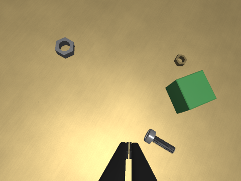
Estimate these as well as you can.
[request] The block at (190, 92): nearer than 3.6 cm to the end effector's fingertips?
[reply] no
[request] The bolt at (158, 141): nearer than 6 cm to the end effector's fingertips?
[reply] yes
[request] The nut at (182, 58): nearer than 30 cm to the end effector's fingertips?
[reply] yes
